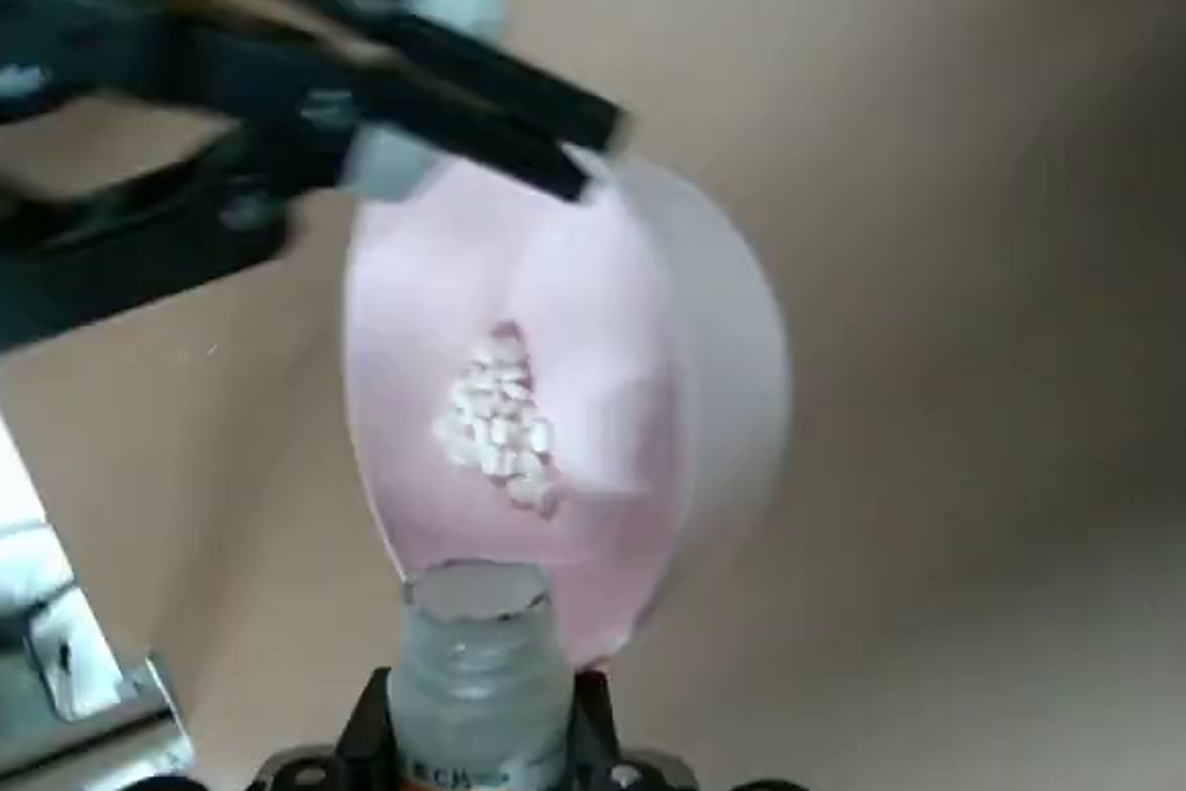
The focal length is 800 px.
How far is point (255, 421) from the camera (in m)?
0.511
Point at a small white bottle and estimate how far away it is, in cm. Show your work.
Location: (482, 675)
Edge pixels: (396, 738), (566, 738)
Size in pixels = 566 - 396 = 170 px
Real size ≈ 2.7 cm
Distance = focal length · real size / size in pixels = 800 · 2.7 / 170 = 12.7 cm
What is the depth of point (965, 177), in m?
0.360
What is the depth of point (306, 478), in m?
0.497
